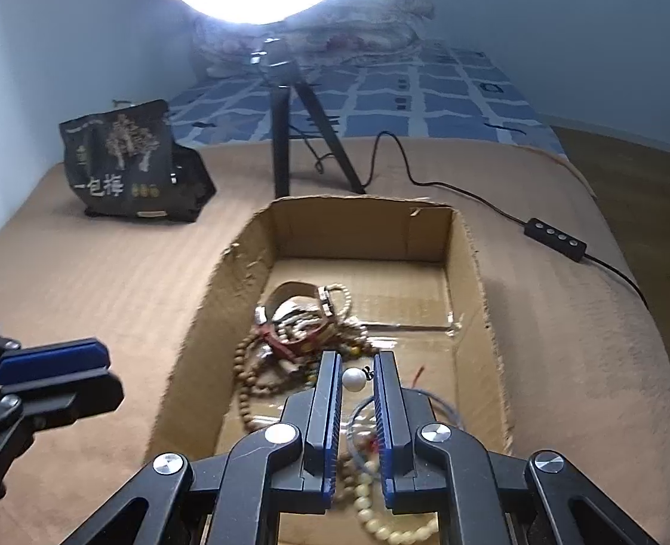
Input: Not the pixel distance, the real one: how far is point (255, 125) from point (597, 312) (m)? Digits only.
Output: 0.631
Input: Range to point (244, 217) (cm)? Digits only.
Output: 40.7
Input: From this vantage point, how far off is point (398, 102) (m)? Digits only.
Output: 0.699
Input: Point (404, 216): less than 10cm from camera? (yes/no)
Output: no
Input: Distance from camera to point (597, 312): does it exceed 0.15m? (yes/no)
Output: yes
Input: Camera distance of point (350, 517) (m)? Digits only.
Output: 0.173
